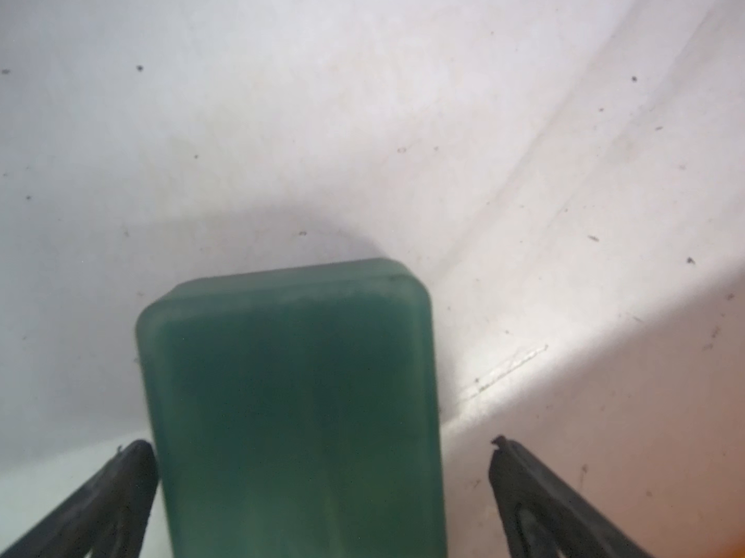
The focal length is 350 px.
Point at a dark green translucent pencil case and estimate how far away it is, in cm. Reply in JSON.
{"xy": [294, 387], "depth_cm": 8.1}
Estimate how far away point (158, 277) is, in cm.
10.2
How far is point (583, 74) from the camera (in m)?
0.10
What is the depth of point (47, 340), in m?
0.10
